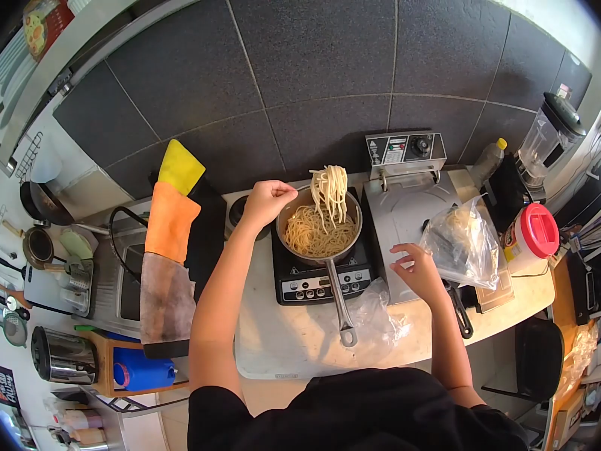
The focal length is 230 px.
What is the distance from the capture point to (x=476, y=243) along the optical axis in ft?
1.289

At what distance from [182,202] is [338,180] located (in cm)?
34.2

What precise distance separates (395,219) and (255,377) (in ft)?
1.882

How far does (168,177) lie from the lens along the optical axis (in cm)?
45.7

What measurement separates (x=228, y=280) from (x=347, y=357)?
0.421 metres

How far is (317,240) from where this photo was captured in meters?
0.632

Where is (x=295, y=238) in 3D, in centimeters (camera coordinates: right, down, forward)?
(-1.5, 3.5, 63.6)

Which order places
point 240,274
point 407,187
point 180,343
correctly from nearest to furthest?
point 240,274, point 180,343, point 407,187

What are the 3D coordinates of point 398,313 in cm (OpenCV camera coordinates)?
(27.9, 24.9, 58.0)

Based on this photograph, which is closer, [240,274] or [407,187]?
[240,274]

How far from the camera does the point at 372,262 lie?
597mm

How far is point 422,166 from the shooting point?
1.770 feet

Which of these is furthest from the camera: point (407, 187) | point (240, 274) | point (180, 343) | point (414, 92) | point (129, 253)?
point (129, 253)

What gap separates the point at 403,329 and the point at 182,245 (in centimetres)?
57.5

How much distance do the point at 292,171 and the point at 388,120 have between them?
325 millimetres

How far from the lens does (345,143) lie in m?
0.603

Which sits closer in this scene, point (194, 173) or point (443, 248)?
point (443, 248)

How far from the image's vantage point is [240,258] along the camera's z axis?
0.349 meters

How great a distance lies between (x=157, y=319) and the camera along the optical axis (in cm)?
35.1

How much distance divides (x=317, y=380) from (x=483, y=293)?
50.2cm

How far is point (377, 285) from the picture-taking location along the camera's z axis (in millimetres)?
519

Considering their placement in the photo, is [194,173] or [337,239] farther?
[337,239]

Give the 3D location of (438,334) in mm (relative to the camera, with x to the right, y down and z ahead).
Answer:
(232, 182, 307)
